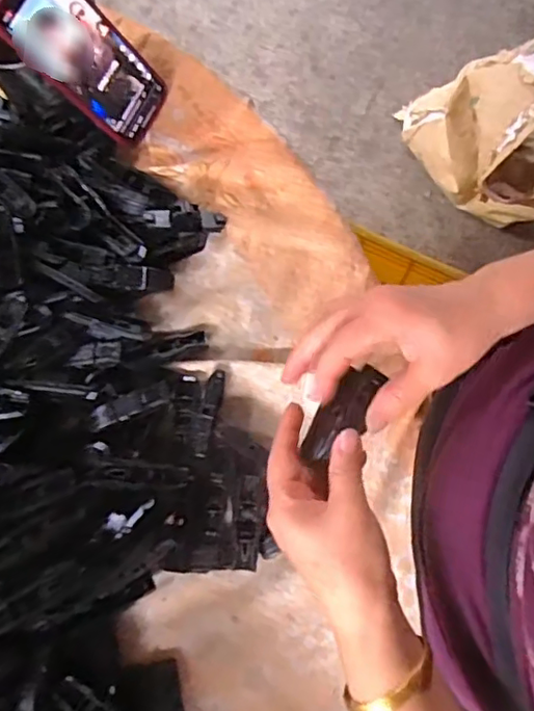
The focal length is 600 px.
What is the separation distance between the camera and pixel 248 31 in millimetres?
1353

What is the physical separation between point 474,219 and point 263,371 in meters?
0.957

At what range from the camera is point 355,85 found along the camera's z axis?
1.354m

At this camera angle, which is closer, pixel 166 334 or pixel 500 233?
pixel 166 334

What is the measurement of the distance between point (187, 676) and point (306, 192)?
0.420 metres

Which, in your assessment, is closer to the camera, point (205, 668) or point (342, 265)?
point (205, 668)

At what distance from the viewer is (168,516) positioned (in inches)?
19.23

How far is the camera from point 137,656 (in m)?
0.483

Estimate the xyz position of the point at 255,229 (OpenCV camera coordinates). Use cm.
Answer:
(-1.1, -11.7, 54.3)

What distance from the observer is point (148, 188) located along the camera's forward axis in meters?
0.552

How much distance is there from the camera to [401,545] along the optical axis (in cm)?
49.6

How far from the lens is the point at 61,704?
0.448 m

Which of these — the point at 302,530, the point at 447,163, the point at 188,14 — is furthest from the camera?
the point at 188,14

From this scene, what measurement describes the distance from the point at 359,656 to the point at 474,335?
0.638ft

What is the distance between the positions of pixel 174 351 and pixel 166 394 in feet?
0.126

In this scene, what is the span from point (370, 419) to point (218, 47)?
125.9 cm

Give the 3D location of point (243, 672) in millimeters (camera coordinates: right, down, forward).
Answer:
(-18, 245, 483)

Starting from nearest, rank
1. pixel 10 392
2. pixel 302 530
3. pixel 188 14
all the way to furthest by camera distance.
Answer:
pixel 302 530, pixel 10 392, pixel 188 14

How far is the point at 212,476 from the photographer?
0.503m

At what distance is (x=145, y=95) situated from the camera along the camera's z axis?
0.549 metres

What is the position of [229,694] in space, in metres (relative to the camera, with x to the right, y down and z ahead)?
(-0.029, 0.260, 0.480)

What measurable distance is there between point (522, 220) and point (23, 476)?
1123 millimetres
